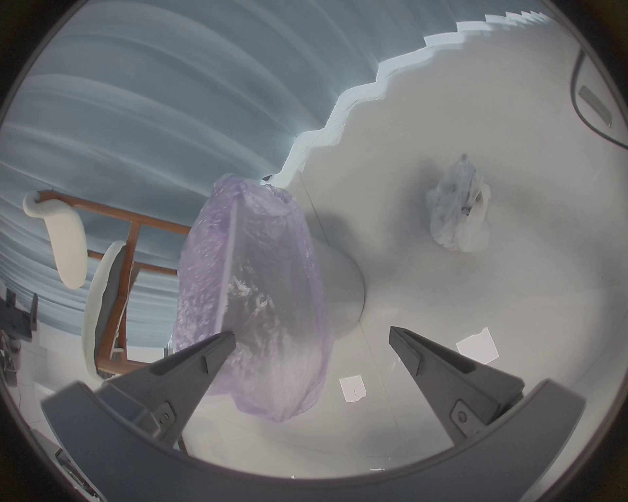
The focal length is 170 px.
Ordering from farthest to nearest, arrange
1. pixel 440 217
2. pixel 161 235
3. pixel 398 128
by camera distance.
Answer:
pixel 161 235 → pixel 398 128 → pixel 440 217

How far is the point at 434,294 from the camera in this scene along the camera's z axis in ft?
0.682

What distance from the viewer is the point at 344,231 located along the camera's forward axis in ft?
1.120

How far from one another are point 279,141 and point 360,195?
0.349m

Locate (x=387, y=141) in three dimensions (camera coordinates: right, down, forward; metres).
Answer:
(0.165, -0.245, 0.318)

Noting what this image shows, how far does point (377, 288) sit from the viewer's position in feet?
0.886

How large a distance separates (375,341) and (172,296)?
50.28 inches

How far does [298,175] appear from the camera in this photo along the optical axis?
50.8 cm

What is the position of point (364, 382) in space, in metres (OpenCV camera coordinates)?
(0.087, 0.224, 0.237)

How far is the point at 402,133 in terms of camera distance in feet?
0.965

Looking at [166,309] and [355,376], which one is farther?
[166,309]

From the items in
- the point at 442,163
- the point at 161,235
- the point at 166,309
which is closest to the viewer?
the point at 442,163

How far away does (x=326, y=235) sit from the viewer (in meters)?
0.371

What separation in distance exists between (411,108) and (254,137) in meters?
0.432

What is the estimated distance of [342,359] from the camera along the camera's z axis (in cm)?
27.5

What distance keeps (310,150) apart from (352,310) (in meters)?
0.498

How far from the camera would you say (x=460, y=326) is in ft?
0.566

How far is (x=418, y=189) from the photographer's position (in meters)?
0.255

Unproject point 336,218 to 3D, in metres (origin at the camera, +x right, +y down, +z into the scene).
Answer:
(0.051, -0.071, 0.363)

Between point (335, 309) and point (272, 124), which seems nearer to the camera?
point (335, 309)

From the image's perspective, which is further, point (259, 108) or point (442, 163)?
point (259, 108)

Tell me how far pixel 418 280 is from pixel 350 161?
308mm

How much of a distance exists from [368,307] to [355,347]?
77mm
